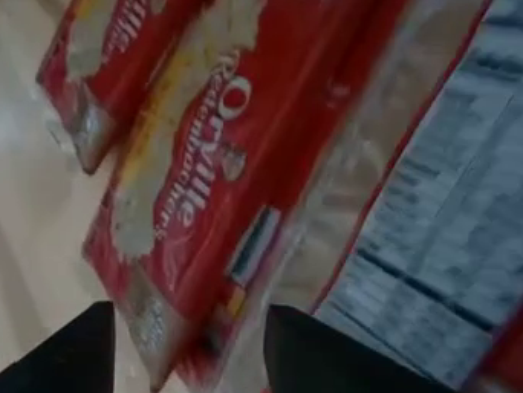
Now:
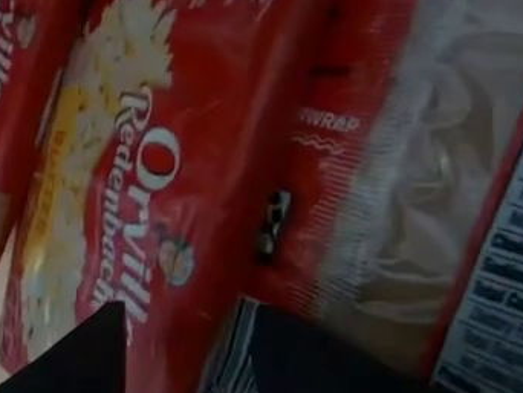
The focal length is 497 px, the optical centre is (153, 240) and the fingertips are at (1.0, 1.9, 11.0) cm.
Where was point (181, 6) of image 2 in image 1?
out of view
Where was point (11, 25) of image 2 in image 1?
out of view
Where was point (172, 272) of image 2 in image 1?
[229, 172]
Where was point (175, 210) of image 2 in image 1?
[239, 132]
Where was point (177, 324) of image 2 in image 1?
[225, 207]
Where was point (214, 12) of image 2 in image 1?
[292, 2]
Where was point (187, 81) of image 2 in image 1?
[265, 47]
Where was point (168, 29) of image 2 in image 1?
[260, 11]
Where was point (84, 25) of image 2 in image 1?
[202, 4]
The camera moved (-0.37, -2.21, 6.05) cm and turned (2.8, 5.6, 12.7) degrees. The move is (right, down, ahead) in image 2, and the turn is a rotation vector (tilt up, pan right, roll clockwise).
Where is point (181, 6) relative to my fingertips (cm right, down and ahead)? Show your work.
Same point in image 1: out of view, so can't triangulate
Depth by eye ≈ 11.0 cm
Right of the camera = (x − centre x) × depth ÷ focal length = (181 − 153) × 11.0 ÷ 497 = 0.6 cm
Down from the camera = (y − centre y) × depth ÷ focal length = (6 − 240) × 11.0 ÷ 497 = -5.2 cm
Offset = (right, down, depth) − fingertips = (0.6, -5.2, 11.0) − (1.0, 1.9, 11.0) = (-0.4, -7.1, 0.0) cm
Would closing now pinch that exact spot? no
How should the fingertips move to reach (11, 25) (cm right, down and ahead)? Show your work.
Same point in image 1: out of view, so can't triangulate
Depth by eye ≈ 15.4 cm
Right of the camera = (x − centre x) × depth ÷ focal length = (11 − 153) × 15.4 ÷ 497 = -4.4 cm
Down from the camera = (y − centre y) × depth ÷ focal length = (25 − 240) × 15.4 ÷ 497 = -6.7 cm
Offset = (right, down, depth) − fingertips = (-4.4, -6.7, 15.4) − (1.0, 1.9, 11.0) = (-5.4, -8.6, 4.4) cm
Would closing now pinch that exact spot? no
